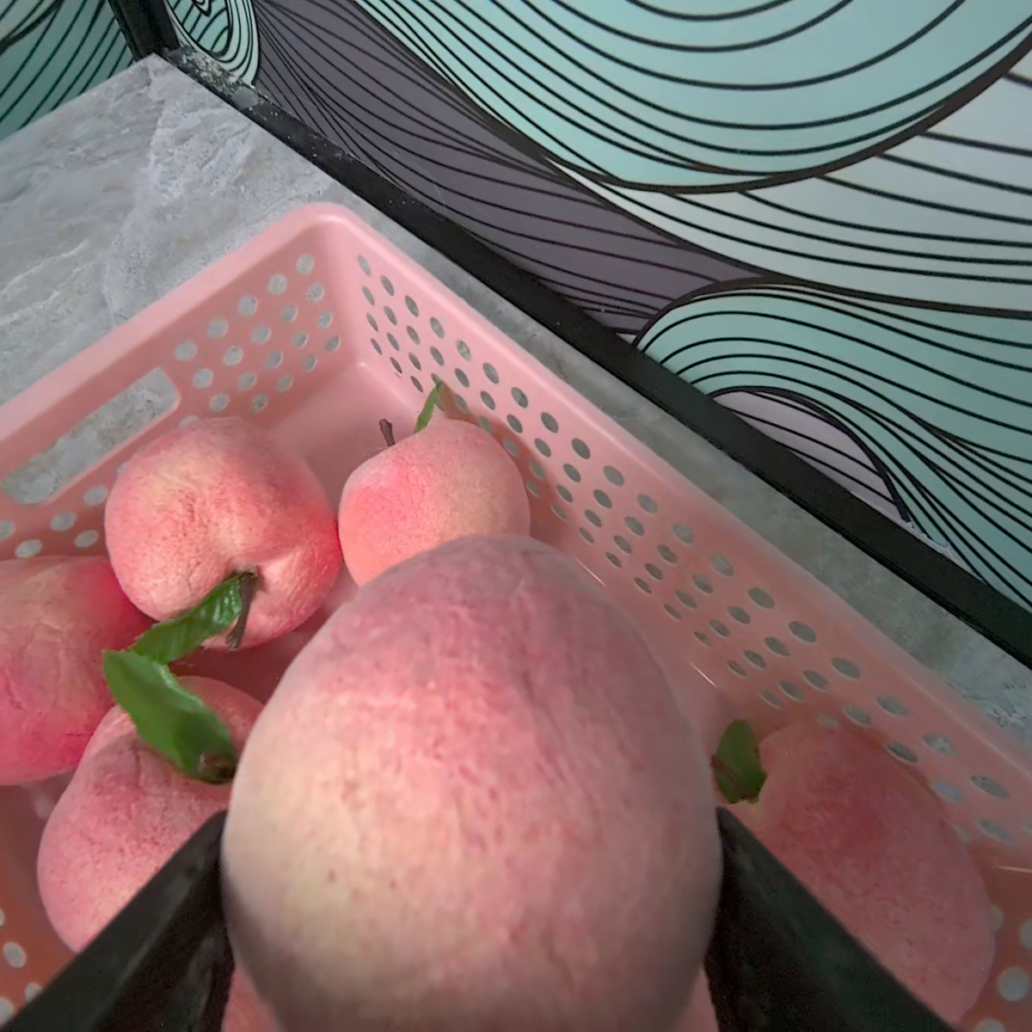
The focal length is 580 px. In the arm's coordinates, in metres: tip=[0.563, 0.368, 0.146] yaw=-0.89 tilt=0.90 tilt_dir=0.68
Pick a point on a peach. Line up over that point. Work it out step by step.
Peach: pixel (472, 850)
Where the gripper would land: (455, 841)
Gap right in the picture ≈ 0.001 m
Gap up in the picture ≈ 0.000 m
Picture right, in the arm's axes = (cos(yaw), sin(yaw)) = (cos(-0.89), sin(-0.89)) = (0.629, -0.777)
Picture up, in the arm's axes = (-sin(yaw), cos(yaw)) = (0.777, 0.629)
Move = gap right × picture right + gap up × picture up = 0.001 × (0.629, -0.777) + 0.000 × (0.777, 0.629) = (0.001, -0.001) m
Goal = tip + move = (0.563, 0.368) + (0.001, -0.001) = (0.564, 0.367) m
Length of the move = √(0.001² + (-0.001)²) = 0.001 m
Lined up before the move (within 0.02 m)? 0.001 < 0.02, so yes
